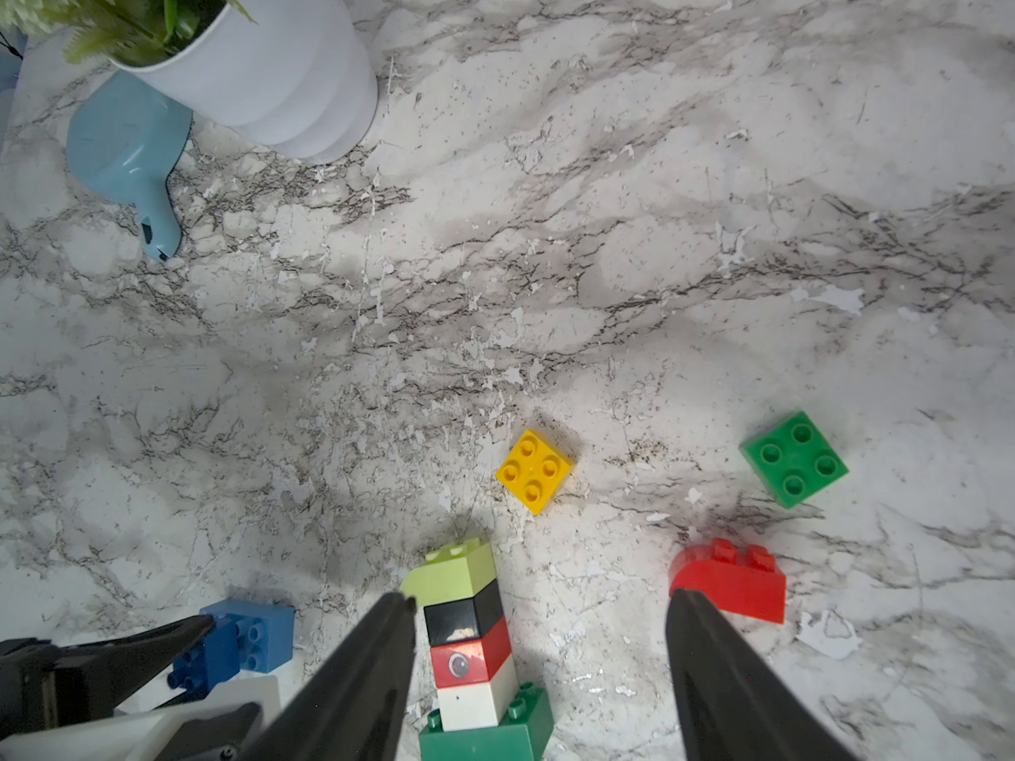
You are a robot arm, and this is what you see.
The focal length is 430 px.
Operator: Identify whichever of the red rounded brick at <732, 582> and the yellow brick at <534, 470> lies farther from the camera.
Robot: yellow brick
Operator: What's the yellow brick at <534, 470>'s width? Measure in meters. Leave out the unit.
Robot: 0.032
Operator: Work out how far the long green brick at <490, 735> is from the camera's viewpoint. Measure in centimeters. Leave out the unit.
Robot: 21.2
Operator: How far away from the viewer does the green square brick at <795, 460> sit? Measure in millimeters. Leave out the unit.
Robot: 200
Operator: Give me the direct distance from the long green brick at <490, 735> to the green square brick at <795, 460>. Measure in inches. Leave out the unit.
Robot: 7.7
